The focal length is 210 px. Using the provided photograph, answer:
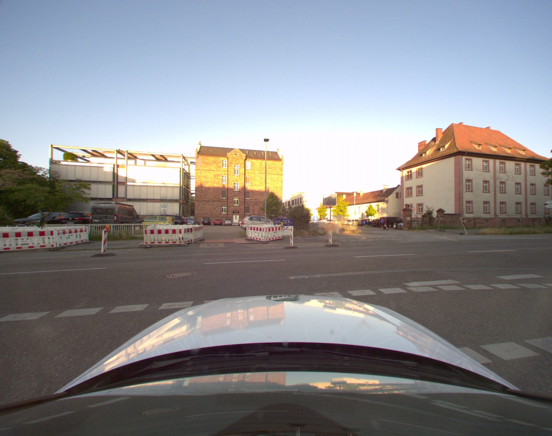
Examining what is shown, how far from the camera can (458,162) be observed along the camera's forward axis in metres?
31.6

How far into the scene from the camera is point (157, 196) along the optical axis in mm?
48582

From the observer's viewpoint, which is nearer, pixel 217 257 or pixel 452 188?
pixel 217 257

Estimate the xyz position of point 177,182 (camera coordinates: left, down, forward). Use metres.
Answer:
(24.67, -8.13, 49.58)

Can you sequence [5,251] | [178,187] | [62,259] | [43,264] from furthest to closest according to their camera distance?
[178,187] → [5,251] → [62,259] → [43,264]

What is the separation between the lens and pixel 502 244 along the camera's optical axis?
1197 centimetres

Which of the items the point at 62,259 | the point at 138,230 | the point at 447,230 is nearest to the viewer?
the point at 62,259

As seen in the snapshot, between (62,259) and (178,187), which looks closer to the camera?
(62,259)

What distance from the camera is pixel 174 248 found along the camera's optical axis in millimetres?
11249

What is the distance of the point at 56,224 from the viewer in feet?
47.4

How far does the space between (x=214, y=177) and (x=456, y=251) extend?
50409 mm

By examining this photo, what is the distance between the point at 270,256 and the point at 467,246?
10.9 m

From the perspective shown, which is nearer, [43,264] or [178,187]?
[43,264]

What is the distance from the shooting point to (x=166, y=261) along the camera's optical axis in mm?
7404

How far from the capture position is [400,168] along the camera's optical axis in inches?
1639

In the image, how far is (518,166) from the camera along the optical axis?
35.1 meters

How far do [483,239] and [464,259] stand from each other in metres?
10.8

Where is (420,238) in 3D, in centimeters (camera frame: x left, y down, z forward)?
(-1124, 168, 1653)

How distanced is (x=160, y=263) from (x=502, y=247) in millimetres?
16283

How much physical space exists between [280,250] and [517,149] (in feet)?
171

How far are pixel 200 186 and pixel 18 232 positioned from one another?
42247 mm

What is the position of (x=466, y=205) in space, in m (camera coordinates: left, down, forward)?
(-28.55, -1.72, 31.64)

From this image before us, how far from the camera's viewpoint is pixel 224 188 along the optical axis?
52445 millimetres
